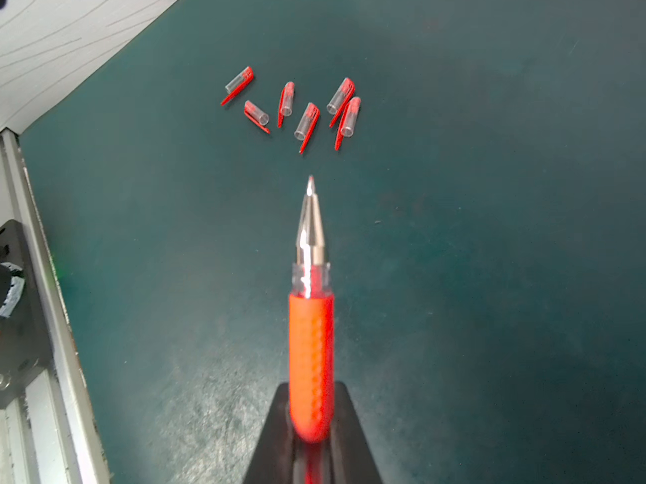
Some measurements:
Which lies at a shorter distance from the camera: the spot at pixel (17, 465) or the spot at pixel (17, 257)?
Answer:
the spot at pixel (17, 465)
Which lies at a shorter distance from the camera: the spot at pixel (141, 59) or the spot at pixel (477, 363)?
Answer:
the spot at pixel (477, 363)
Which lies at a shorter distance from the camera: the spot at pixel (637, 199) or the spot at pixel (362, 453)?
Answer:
the spot at pixel (362, 453)
